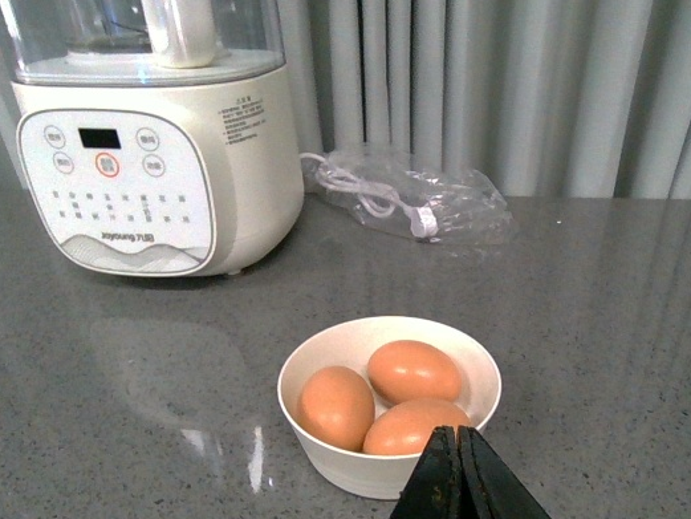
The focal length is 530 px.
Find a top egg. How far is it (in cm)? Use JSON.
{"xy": [407, 369], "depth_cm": 30.4}
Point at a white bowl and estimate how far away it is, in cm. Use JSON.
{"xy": [346, 344], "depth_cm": 32.6}
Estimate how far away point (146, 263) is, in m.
0.435
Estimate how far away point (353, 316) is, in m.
0.430
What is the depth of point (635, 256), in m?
0.530
